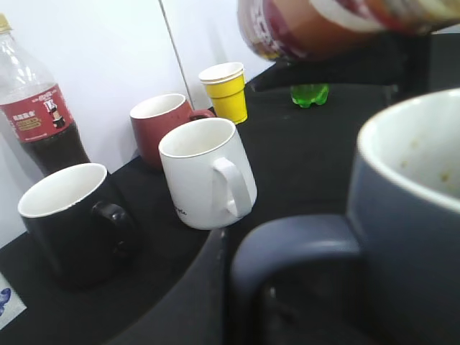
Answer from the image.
the white mug at 205,172 aperture needed: 87 millimeters
nearer item, the red mug at 162,126 vs the white mug at 205,172: the white mug
the black mug at 68,219 camera distance: 299 millimeters
